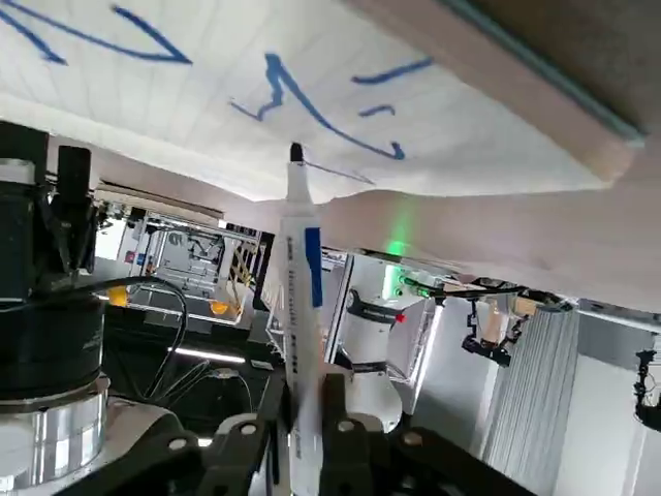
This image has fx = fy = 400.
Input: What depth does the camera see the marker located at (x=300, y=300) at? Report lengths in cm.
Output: 13.2 cm.
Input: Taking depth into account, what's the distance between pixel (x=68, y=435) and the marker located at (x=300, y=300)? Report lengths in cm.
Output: They're about 22.9 cm apart.
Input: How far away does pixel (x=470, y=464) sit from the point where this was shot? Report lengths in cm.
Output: Close to 9.1 cm.
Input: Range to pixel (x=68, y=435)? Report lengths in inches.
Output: Roughly 10.1 in from the viewpoint.
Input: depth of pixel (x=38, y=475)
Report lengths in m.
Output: Close to 0.246 m.
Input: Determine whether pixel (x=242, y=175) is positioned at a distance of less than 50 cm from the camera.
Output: Yes
